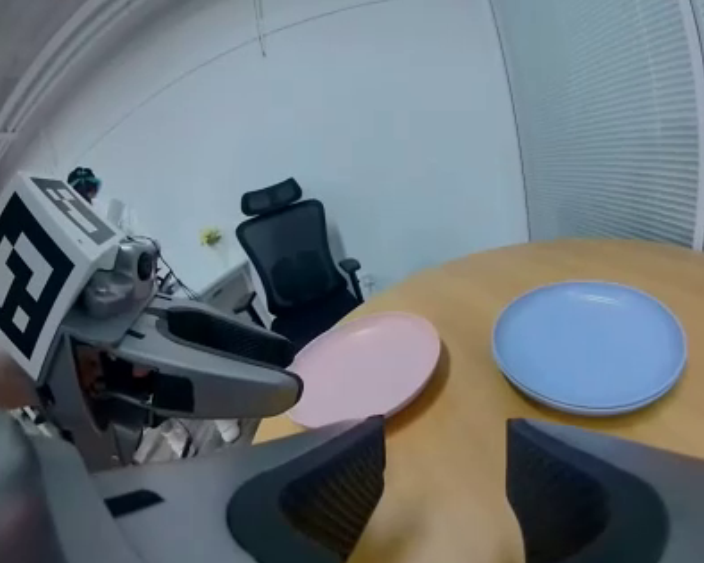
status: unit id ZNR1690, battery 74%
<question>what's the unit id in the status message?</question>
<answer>the unit id is ZNR1690.</answer>
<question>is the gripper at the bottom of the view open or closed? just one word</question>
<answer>open</answer>
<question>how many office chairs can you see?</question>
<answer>there is one office chair.</answer>
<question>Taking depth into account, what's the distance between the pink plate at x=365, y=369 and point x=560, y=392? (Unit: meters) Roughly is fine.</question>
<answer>0.3 metres</answer>
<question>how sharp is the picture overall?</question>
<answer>a bit soft and blurry</answer>
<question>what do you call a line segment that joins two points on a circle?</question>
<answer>a chord</answer>
